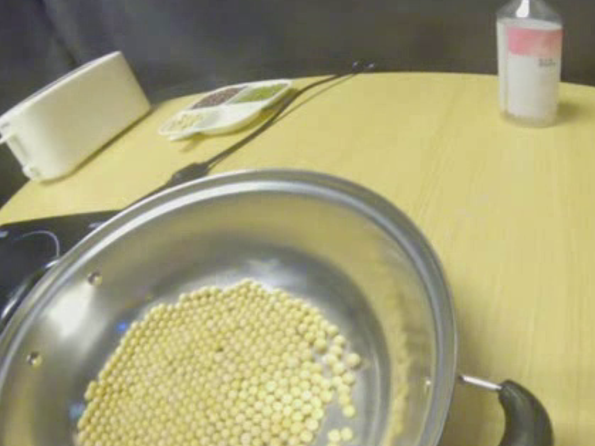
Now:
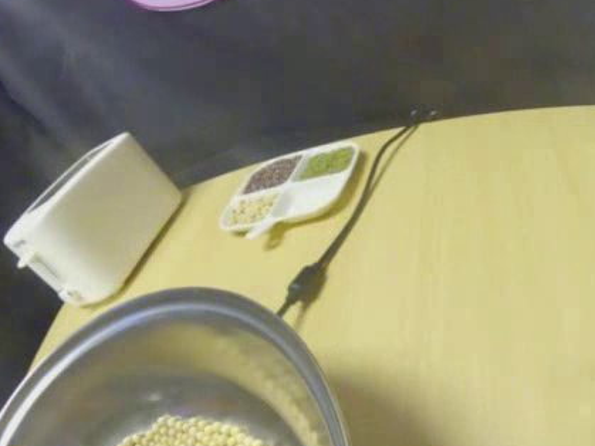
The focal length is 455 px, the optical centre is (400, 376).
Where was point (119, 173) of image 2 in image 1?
[103, 82]
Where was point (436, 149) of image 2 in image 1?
[355, 94]
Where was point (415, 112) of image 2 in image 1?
[356, 64]
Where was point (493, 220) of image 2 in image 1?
[367, 153]
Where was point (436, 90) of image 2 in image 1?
[388, 47]
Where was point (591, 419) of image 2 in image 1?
hidden
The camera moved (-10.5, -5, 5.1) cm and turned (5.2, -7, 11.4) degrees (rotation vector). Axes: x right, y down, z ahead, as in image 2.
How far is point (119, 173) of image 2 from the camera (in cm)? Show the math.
Same point in image 1: (103, 82)
Lens distortion: too large to triangulate
Estimated depth ≈ 40.3 cm
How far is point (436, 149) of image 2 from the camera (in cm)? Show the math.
Same point in image 1: (355, 94)
Lens distortion: too large to triangulate
Estimated depth ≈ 45.5 cm
